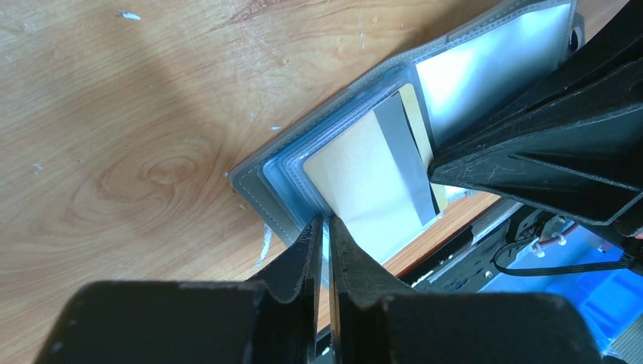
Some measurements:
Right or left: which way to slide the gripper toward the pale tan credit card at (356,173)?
Right for the pale tan credit card at (356,173).

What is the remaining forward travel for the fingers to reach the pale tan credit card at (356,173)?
1.2 cm from the fingertips.

